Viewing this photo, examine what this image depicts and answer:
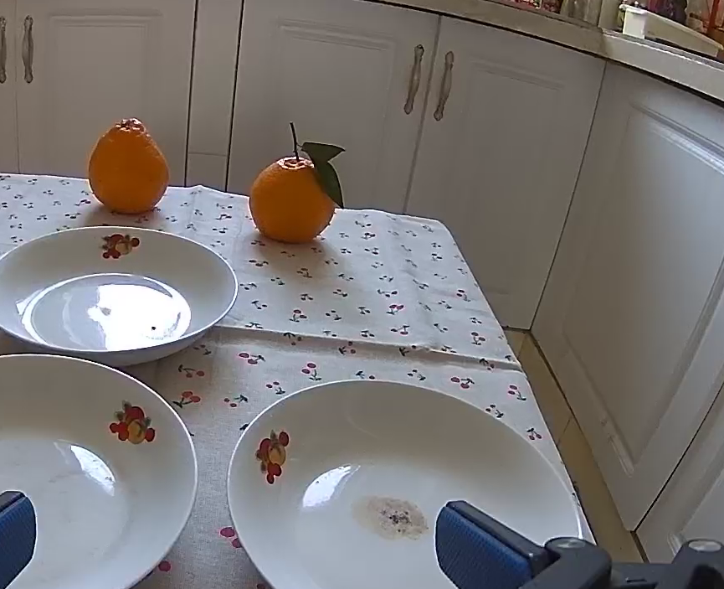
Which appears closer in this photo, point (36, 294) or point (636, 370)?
point (36, 294)

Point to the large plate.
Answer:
(11, 483)

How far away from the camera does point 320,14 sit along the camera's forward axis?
44.11 inches

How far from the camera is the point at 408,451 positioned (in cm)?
35.1

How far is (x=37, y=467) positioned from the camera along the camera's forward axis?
27.7 centimetres

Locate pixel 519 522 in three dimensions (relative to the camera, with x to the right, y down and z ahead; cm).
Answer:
(8.9, 11.9, 31.4)

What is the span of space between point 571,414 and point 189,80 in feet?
3.359

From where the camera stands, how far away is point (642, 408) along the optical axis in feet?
3.295

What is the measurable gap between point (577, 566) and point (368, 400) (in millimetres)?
278

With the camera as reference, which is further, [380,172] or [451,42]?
[380,172]

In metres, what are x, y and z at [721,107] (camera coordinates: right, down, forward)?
(0.575, -0.299, 0.834)

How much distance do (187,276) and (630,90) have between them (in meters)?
1.018

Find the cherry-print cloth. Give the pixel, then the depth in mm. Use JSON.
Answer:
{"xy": [342, 285], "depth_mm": 544}

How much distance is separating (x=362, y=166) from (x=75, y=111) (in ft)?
1.969

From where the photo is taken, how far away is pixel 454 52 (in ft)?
3.870

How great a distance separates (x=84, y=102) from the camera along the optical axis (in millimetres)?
1139

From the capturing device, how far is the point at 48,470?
0.279m

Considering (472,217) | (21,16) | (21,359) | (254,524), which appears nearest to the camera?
(254,524)

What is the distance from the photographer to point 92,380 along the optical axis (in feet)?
1.042
